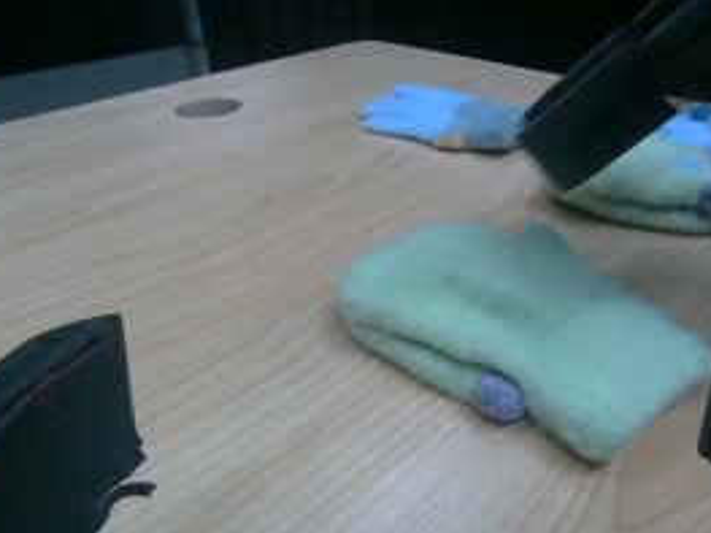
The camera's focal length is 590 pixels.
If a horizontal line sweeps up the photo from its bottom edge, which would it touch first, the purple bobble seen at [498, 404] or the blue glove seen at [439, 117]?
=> The purple bobble
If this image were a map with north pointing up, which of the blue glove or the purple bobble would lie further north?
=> The blue glove
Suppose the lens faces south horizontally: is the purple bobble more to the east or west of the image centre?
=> West
